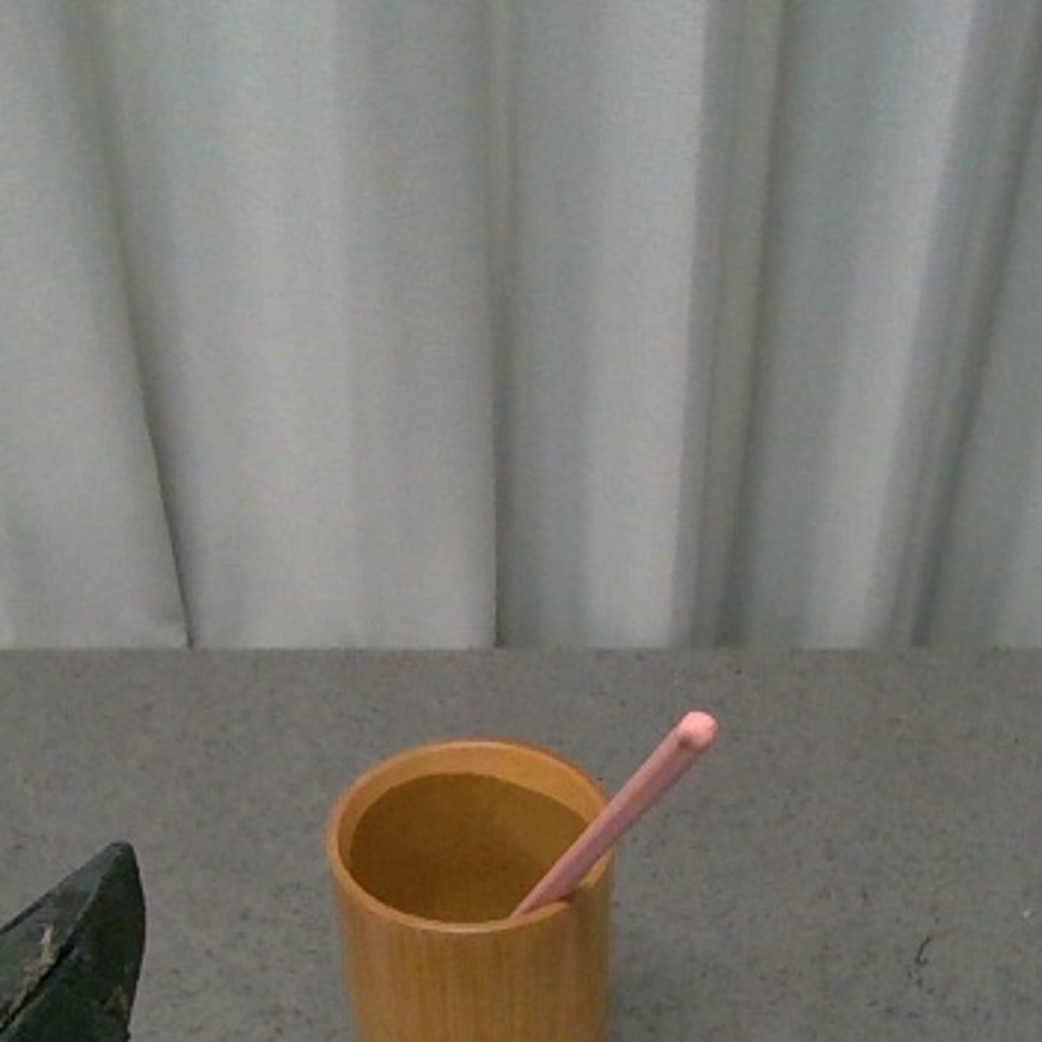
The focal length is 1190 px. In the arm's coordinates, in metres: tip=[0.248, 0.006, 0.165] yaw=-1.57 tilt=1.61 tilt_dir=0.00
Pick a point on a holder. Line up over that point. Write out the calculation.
Holder: at (473, 975)
Where the gripper would land: below the picture
Offset right in the picture ≈ -0.023 m
Offset up in the picture ≈ 0.156 m
Picture right, in the arm's axes = (cos(yaw), sin(yaw)) = (cos(-1.57), sin(-1.57)) = (0.001, -1.000)
Picture up, in the arm's axes = (-sin(yaw), cos(yaw)) = (1.000, 0.001)
Move = offset right * picture right + offset up * picture up = -0.023 * (0.001, -1.000) + 0.156 * (1.000, 0.001) = (0.156, 0.023) m
New position = tip + move = (0.248, 0.006) + (0.156, 0.023) = (0.404, 0.029) m
Distance to move = sqrt(0.156^2 + 0.023^2) = 0.158 m
Lined up to begin with (within 0.02 m)? 0.158 >= 0.02, so no
